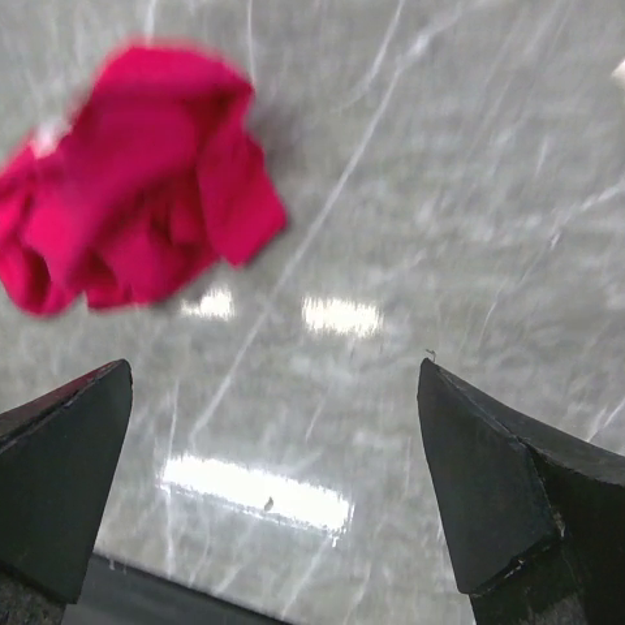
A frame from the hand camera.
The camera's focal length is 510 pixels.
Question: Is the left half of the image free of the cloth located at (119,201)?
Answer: no

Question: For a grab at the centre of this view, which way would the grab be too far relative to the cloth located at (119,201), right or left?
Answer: right

